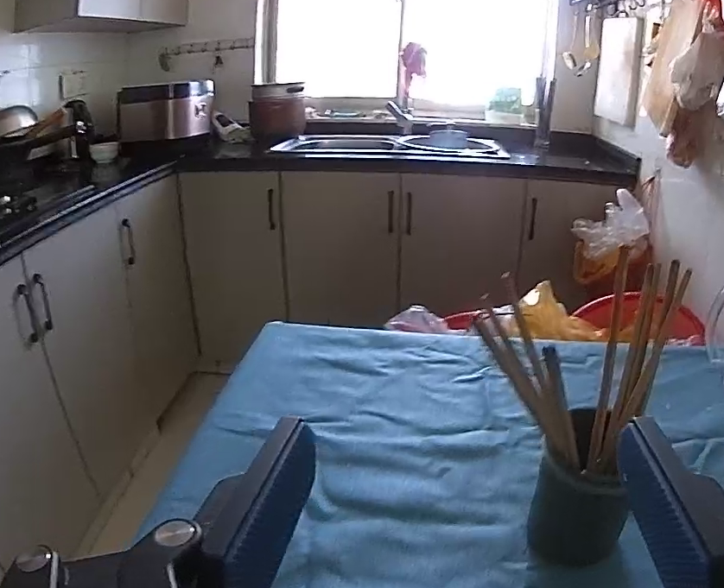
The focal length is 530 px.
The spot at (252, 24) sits 191.9 cm from the camera.
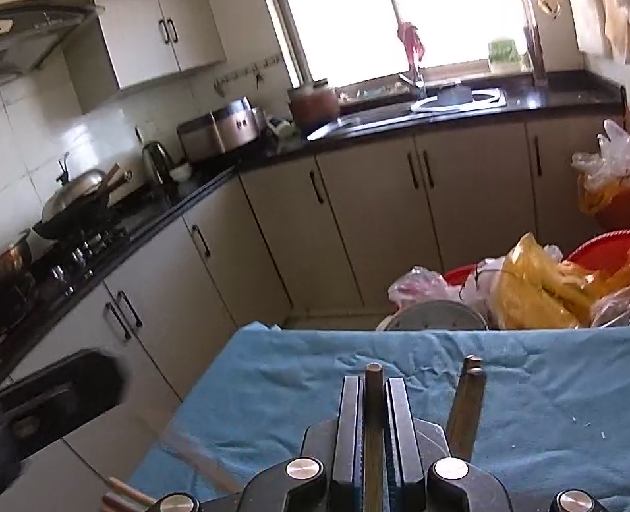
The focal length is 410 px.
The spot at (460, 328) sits 77.9 cm from the camera.
